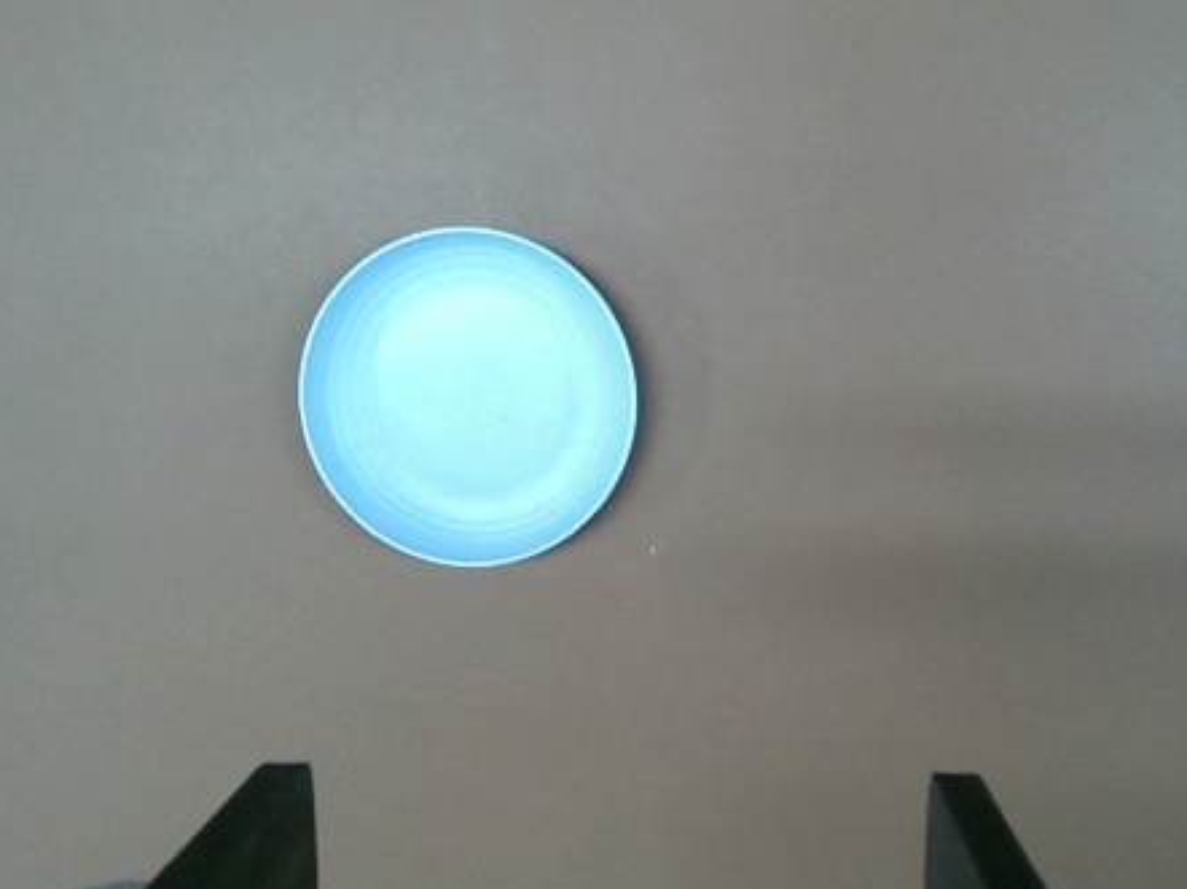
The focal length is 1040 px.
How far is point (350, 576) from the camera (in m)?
0.65
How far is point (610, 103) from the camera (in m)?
0.60
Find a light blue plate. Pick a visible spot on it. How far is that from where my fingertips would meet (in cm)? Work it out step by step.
Where the fingertips would meet: pixel (622, 832), depth ≈ 16.4 cm
Light blue plate: pixel (468, 385), depth ≈ 62.4 cm
Forward = object depth - fingertip depth = 62.4 - 16.4 = 46.0 cm
Right of the fingertips ≈ -12.1 cm
Down from the fingertips ≈ -9.4 cm
Total distance = sqrt(forward^2 + right^2 + down^2) = sqrt(46.0^2 + (-12.1)^2 + (-9.4)^2) = 48.5 cm
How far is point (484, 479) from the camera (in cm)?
63.1
